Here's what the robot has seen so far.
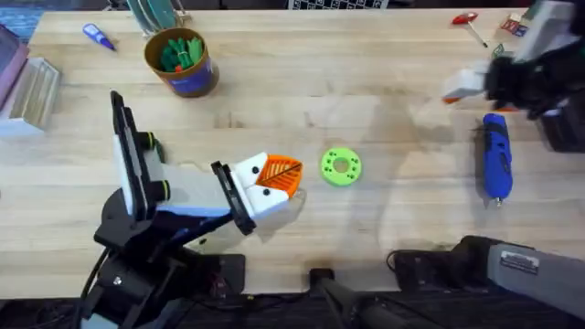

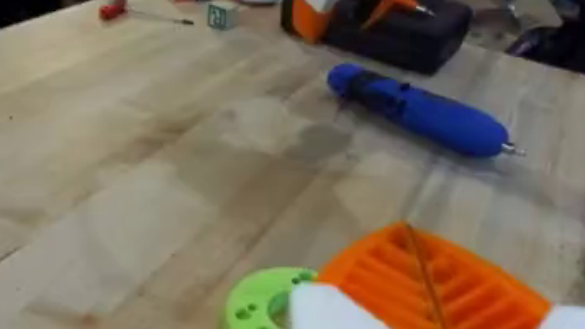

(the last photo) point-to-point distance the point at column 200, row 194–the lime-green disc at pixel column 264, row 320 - 16.6 cm.
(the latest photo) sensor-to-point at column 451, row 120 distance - 60.5 cm.
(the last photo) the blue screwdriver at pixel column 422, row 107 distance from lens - 62.1 cm.
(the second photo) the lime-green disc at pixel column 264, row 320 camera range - 35.6 cm.
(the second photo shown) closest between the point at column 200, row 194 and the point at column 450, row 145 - The point at column 200, row 194.
